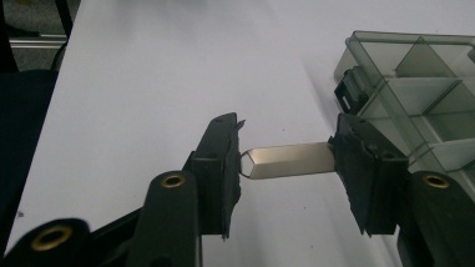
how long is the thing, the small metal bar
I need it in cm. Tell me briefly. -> Tip to tip, the small metal bar measures about 3.1 centimeters.
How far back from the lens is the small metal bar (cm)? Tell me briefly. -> Along the camera's viewing axis, the small metal bar is 9.0 centimeters out.
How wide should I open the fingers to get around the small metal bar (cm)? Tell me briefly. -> To grasp the small metal bar, the gripper must open about 1.0 centimeters.
